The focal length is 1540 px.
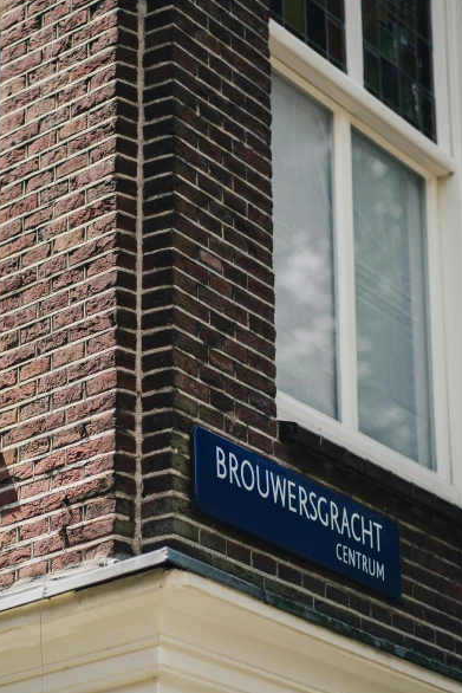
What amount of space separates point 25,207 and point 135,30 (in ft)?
2.88

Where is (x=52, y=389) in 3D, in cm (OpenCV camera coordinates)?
(-71, 17, 613)

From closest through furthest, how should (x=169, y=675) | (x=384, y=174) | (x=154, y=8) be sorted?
(x=169, y=675), (x=154, y=8), (x=384, y=174)

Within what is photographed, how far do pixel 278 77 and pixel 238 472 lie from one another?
7.77 ft

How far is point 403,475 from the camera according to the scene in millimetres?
7375

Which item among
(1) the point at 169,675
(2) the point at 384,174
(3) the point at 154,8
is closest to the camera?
(1) the point at 169,675

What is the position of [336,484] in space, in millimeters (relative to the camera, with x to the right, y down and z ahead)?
(457, 598, 6698)

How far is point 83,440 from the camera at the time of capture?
5932 millimetres

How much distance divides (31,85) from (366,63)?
84.7 inches

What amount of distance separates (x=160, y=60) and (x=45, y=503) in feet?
6.20

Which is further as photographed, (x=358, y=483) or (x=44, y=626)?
(x=358, y=483)

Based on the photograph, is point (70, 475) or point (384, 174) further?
point (384, 174)

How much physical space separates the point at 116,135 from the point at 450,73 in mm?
3069

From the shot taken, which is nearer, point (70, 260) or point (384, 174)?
point (70, 260)

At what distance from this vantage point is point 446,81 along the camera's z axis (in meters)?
8.68

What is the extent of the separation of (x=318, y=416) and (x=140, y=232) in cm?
138

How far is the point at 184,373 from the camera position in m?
6.00

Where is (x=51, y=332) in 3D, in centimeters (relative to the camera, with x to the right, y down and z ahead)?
(-72, -5, 623)

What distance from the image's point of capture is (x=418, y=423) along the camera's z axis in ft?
26.0

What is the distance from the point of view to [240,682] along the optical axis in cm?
584

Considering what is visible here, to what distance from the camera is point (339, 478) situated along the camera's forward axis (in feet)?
22.1

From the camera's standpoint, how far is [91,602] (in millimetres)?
5571

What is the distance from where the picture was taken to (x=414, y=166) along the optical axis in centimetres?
839
